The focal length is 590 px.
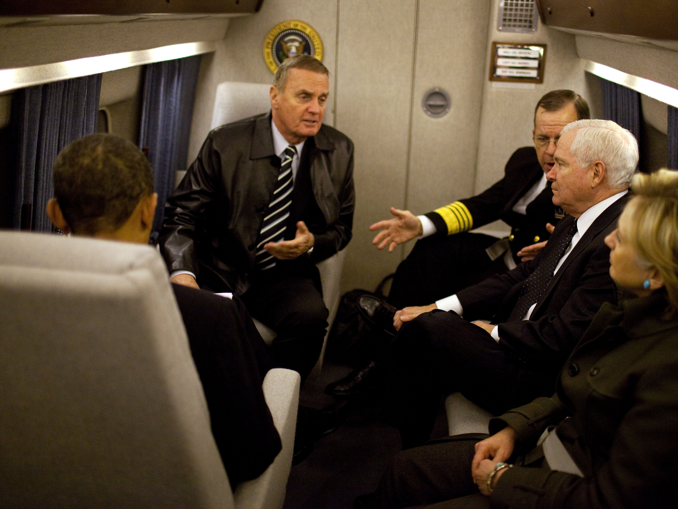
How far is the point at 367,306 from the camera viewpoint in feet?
8.90

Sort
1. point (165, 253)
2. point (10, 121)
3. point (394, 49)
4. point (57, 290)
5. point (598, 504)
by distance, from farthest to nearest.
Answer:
point (394, 49), point (165, 253), point (10, 121), point (598, 504), point (57, 290)

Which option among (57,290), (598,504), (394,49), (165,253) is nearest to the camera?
(57,290)

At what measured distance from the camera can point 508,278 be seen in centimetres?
266

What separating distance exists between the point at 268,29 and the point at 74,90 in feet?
5.56

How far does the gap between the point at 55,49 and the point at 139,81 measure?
1.40m

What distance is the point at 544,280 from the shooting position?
2.25m

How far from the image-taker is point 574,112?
2808 mm

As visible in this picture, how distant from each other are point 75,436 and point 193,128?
3383 mm

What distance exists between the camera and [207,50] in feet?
12.7

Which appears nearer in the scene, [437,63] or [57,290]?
[57,290]

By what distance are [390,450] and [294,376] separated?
3.85 feet

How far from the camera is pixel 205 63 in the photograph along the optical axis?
161 inches

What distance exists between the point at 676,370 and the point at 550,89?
2952 millimetres

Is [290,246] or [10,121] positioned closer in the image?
[10,121]

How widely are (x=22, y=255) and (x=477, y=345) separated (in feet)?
5.07

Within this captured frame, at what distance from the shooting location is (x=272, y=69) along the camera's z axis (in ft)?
13.2

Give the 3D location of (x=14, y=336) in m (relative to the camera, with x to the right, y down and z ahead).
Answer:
(-0.54, 0.14, 1.00)

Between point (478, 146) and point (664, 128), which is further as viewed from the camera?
point (478, 146)

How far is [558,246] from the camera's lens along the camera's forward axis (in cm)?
230

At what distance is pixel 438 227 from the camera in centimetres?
333

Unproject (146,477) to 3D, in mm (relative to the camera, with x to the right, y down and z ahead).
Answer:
(-385, 446, 1197)

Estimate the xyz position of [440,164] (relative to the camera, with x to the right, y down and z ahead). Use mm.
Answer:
(713, -631, 4142)
